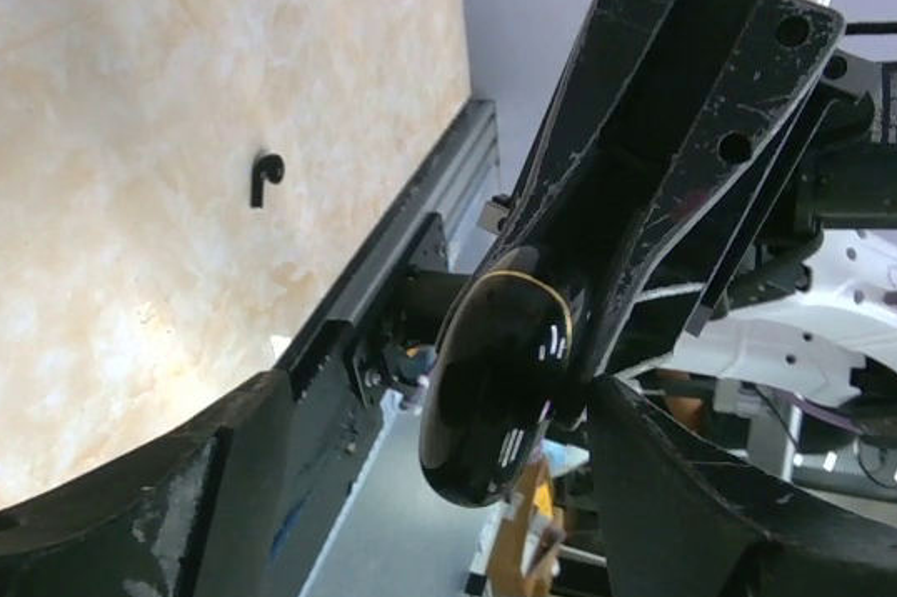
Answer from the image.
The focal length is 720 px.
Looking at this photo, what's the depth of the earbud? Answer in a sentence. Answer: I'd estimate 5.3 inches.
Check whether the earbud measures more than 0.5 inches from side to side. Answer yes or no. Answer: Yes.
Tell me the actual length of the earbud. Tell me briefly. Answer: Best guess, 2.2 inches.
